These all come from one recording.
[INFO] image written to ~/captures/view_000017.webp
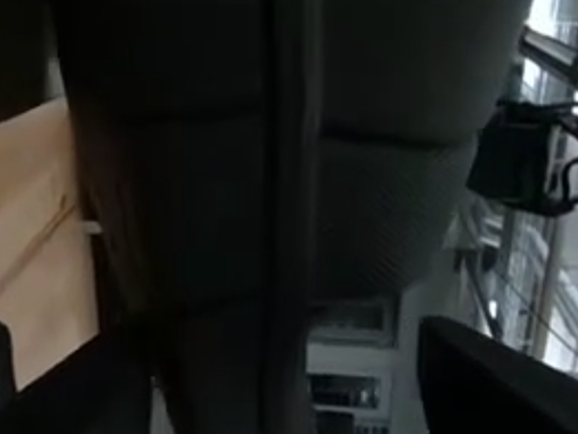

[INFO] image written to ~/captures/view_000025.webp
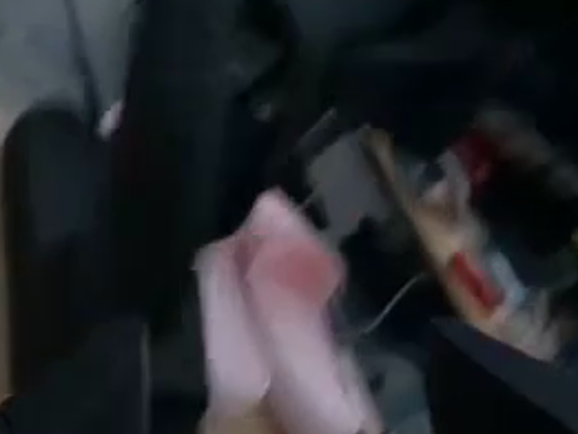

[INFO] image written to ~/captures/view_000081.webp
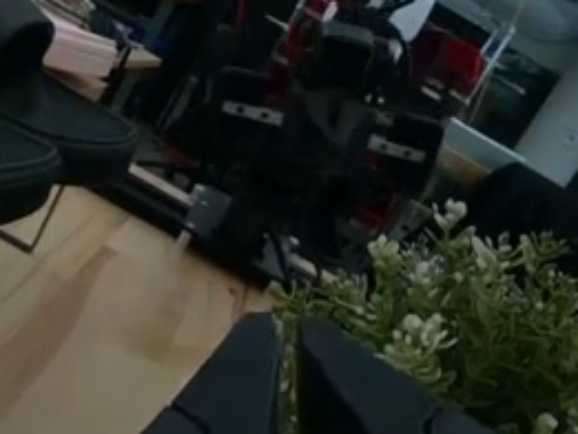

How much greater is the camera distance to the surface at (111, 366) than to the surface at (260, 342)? Estimated 37.6 cm.
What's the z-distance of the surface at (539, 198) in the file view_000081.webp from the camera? Close to 232.9 cm.
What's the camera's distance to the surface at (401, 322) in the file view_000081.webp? Maybe 24.6 cm.
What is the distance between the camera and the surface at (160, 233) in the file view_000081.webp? I'd say 76.1 cm.
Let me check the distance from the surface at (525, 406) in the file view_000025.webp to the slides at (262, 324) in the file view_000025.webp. ~40.5 cm
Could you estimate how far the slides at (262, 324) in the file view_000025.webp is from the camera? 47.7 cm.
